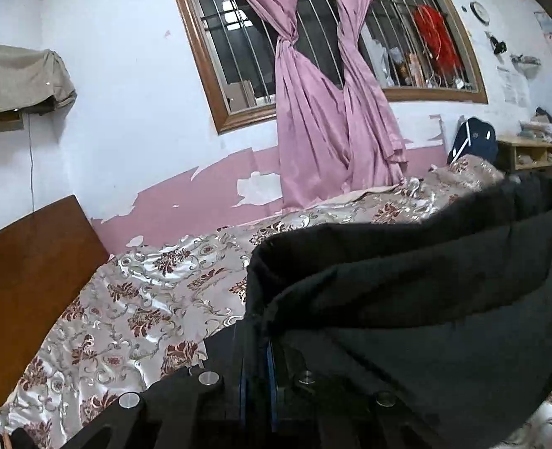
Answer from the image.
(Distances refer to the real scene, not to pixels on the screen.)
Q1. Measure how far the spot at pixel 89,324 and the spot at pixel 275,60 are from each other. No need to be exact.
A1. Somewhere around 141cm.

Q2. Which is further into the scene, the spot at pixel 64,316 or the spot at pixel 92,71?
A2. The spot at pixel 92,71 is the farther one.

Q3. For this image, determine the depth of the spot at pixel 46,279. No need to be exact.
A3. Maybe 71cm.

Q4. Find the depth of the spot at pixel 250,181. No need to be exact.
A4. Somewhere near 123cm.

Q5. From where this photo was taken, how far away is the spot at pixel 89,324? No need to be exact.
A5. Roughly 68cm from the viewpoint.

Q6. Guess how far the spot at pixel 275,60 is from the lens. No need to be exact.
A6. Roughly 111cm.

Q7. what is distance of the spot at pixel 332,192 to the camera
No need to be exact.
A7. Close to 122cm.

